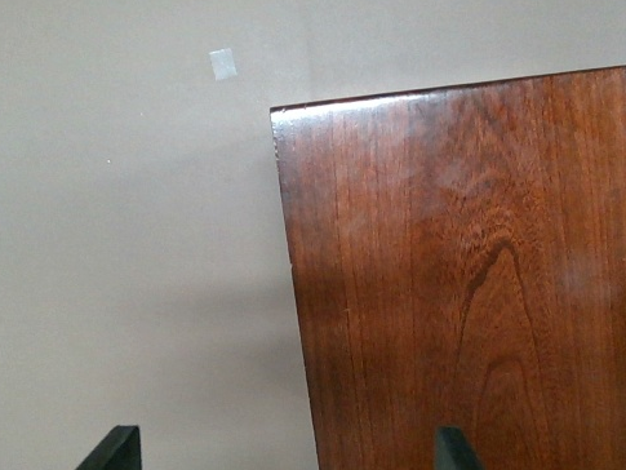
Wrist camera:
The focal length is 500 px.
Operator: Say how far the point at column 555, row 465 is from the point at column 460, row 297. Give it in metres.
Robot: 0.164
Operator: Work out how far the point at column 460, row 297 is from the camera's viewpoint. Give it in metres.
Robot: 0.371
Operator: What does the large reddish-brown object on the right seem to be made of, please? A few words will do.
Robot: Polished or varnished wood
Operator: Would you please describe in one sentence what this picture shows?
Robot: A glossy, reddish-brown panel with a visible grain stands out against a plain greyish surface with a small pale patch on it, and the dark tips of a gripper show at the bottom edge.
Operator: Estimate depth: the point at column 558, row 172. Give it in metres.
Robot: 0.358
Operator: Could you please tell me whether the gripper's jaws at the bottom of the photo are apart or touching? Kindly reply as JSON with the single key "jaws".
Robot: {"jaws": "apart"}
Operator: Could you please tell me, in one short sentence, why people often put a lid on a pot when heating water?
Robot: A lid traps heat, so the water boils sooner.
